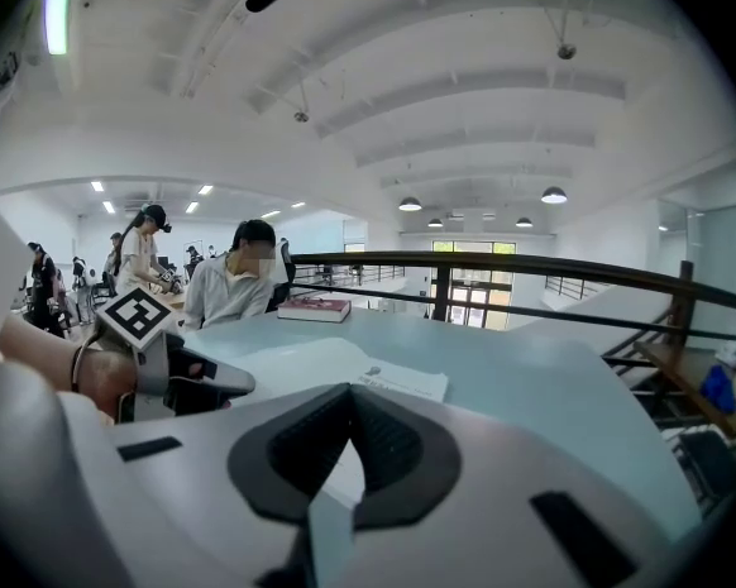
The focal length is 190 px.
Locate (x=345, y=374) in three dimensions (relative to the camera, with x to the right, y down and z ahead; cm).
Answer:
(-4.2, 15.9, 35.7)

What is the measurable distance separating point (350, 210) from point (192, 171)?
13.077ft

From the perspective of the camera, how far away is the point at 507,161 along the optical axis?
12.200 feet

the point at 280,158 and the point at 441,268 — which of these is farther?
the point at 280,158

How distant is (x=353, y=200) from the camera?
5157mm

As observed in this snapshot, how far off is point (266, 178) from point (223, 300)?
334.4 cm

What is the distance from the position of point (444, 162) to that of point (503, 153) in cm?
151.3

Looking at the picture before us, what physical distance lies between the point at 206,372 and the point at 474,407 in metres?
0.387

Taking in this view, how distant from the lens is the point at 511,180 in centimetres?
432.2

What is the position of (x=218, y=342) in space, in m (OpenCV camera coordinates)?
(-0.464, 0.152, 0.490)

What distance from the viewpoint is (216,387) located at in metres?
0.164

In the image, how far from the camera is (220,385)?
0.553 ft

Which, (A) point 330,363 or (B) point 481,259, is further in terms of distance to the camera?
(B) point 481,259

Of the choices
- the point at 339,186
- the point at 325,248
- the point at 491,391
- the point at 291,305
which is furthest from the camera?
the point at 325,248

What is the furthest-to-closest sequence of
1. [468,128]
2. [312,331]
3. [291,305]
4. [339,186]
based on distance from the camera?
1. [339,186]
2. [468,128]
3. [291,305]
4. [312,331]

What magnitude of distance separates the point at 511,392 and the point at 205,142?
4.141 m

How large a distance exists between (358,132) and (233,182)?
2890 mm

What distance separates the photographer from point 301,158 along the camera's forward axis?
3495 millimetres

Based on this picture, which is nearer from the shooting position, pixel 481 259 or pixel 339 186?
pixel 481 259

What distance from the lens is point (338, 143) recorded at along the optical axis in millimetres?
3915

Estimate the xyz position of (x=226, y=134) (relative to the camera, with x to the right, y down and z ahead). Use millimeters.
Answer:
(-2293, -2666, 2134)

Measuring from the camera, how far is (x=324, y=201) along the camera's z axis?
4345 mm

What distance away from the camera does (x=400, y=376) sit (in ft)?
1.180
